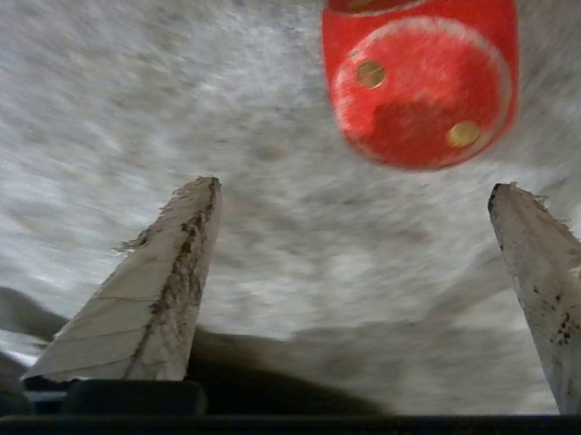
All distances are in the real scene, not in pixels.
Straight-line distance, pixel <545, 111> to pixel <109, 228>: 27.1 centimeters.
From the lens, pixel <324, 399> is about 43.3 centimeters away.
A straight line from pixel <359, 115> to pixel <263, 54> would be 7.3 centimeters long.
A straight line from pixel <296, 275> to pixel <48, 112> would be 17.3 centimeters long.
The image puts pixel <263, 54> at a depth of 16.4 centimeters.
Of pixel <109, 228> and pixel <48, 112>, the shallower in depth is pixel <48, 112>.
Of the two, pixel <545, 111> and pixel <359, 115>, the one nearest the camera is pixel <359, 115>.
